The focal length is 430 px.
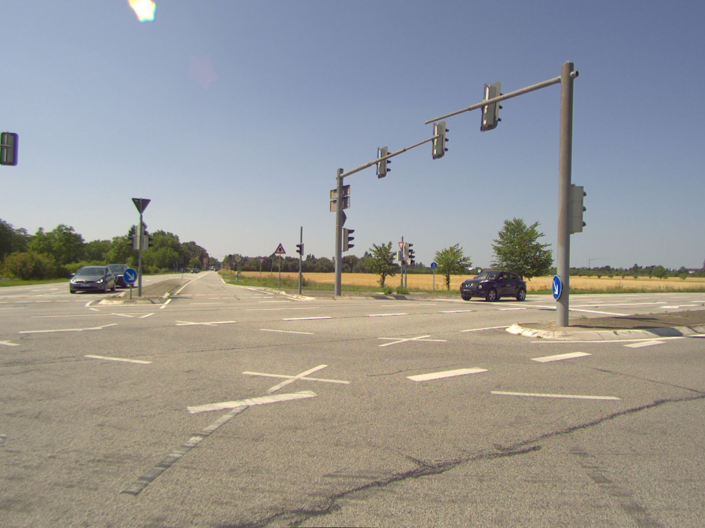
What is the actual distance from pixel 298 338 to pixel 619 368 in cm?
544

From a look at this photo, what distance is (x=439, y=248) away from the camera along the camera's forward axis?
161ft

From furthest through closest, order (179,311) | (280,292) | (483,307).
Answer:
(280,292) > (483,307) > (179,311)

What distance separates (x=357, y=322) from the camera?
36.0 ft

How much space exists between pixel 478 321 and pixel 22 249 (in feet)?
192

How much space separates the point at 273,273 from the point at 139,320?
59692mm

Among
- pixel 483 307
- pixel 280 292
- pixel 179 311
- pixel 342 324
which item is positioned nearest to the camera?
pixel 342 324

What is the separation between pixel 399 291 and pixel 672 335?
14.5 metres

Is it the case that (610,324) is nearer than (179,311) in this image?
Yes

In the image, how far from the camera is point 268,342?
793cm

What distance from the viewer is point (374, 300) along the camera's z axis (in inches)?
727

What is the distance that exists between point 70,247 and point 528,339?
68791 millimetres

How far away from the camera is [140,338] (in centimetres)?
798

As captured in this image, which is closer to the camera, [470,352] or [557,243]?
[470,352]

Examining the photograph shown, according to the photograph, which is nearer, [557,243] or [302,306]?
[557,243]

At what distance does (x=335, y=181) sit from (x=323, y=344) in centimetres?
1547

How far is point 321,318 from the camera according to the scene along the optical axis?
11.5m

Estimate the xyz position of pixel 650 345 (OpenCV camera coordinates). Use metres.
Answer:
(5.94, 1.57, 8.90)

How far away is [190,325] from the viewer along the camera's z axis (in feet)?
31.6

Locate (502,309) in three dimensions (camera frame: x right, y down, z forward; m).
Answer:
(5.16, 1.53, 15.17)

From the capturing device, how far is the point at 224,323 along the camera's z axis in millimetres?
10288

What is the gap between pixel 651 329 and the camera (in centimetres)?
1091

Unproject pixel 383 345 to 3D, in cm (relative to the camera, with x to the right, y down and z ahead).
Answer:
(57, 146, 809)
